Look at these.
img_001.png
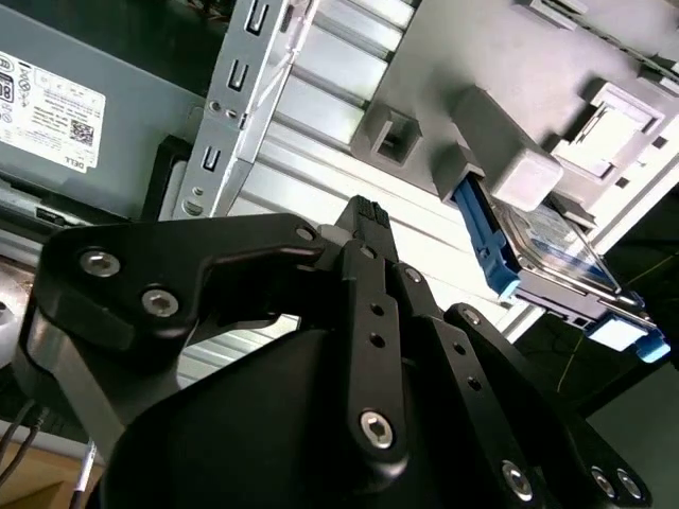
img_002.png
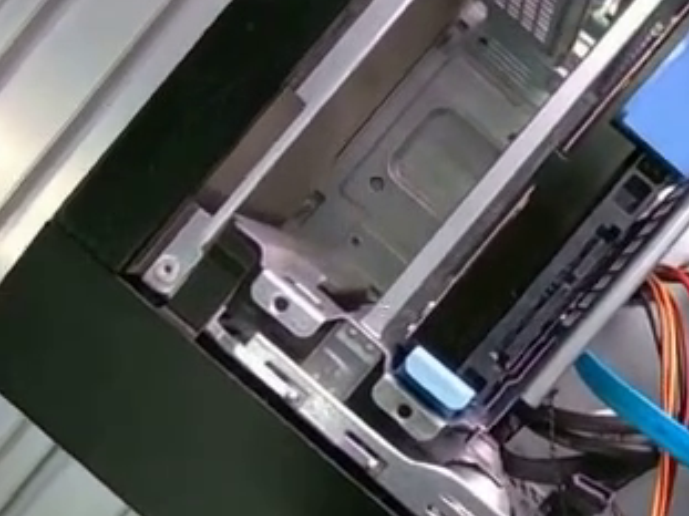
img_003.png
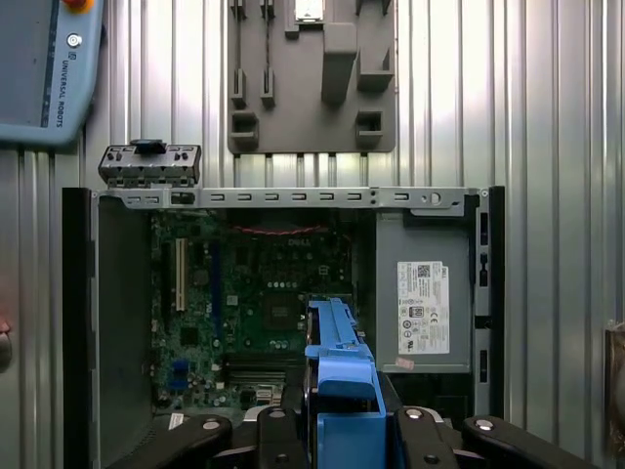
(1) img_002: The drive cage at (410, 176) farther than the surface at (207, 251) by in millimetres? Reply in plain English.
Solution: The depth of the drive cage at (410, 176) exceeds that of the surface at (207, 251) by 158 mm.
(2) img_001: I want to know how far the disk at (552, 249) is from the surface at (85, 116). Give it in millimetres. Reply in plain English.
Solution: Between the disk at (552, 249) and the surface at (85, 116), the distance is 268 mm.
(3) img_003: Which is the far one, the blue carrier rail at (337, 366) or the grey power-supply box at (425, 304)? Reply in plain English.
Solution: Between the grey power-supply box at (425, 304) and the blue carrier rail at (337, 366), the one that lies farther from the camera is the grey power-supply box.
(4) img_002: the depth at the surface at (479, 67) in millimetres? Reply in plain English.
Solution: The surface at (479, 67) is at a depth of 344 mm.
